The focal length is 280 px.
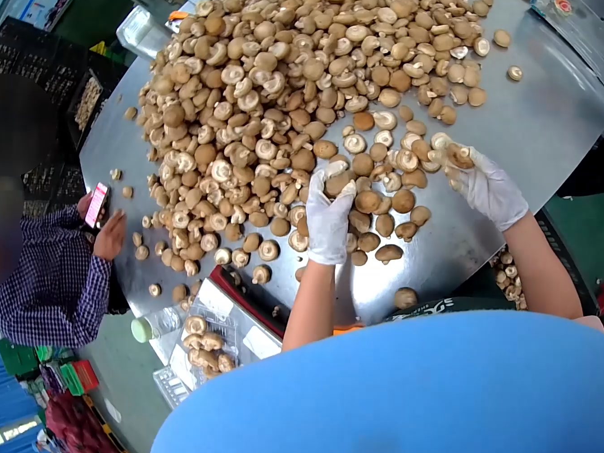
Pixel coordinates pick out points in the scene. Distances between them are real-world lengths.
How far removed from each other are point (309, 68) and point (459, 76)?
0.293 m

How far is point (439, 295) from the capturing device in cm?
48.5

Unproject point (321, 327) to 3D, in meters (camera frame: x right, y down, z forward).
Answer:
(0.027, 0.155, 0.404)

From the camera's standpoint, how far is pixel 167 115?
459 millimetres

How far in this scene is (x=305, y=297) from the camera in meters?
0.405

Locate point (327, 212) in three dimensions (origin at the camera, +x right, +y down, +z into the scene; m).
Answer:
(0.037, -0.020, 0.398)

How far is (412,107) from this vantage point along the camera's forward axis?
19.07 inches

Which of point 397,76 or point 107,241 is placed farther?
point 107,241

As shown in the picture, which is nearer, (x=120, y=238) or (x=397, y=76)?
(x=397, y=76)

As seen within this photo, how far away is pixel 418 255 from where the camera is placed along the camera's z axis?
49.0 cm

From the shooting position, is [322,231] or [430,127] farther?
[430,127]

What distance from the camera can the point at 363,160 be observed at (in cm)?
50.3

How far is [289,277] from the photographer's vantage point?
57.2 centimetres

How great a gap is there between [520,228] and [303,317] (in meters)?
0.355

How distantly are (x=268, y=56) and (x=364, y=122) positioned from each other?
0.224 m

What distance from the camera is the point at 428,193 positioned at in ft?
1.569

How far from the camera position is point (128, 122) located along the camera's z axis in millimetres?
769

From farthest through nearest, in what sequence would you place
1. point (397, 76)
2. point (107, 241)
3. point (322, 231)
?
1. point (107, 241)
2. point (397, 76)
3. point (322, 231)

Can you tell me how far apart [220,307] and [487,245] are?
0.563 m

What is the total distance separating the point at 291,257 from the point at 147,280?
474 mm

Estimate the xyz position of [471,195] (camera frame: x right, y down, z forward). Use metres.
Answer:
(0.254, -0.049, 0.360)

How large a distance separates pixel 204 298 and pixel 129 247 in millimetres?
415

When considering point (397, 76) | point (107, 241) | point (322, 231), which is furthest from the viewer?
point (107, 241)
